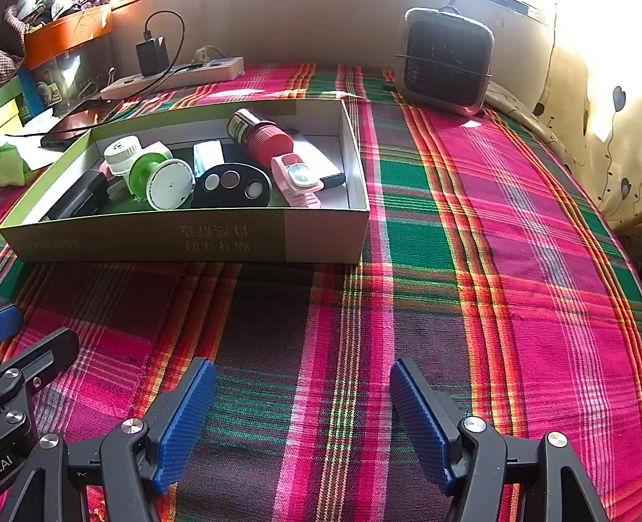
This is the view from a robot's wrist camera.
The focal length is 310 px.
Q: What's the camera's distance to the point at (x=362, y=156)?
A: Roughly 0.236 metres.
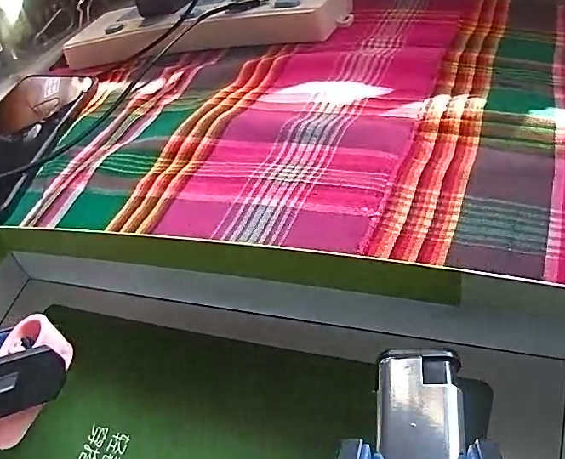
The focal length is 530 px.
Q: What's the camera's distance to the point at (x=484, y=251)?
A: Roughly 0.184 metres.
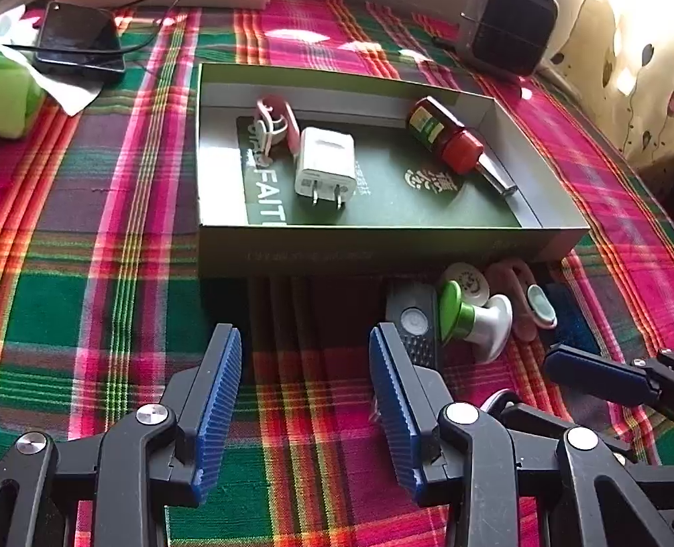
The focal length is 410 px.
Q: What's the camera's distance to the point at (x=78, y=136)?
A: Roughly 0.214 metres.
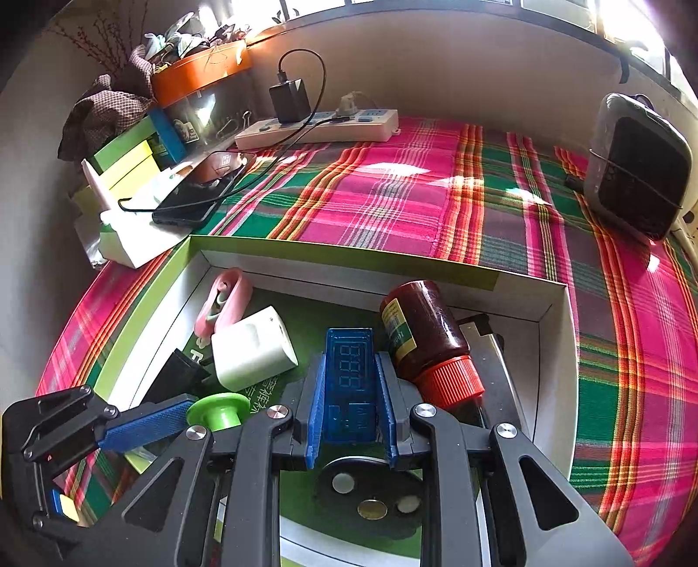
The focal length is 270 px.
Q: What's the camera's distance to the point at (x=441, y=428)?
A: Roughly 0.069 metres.
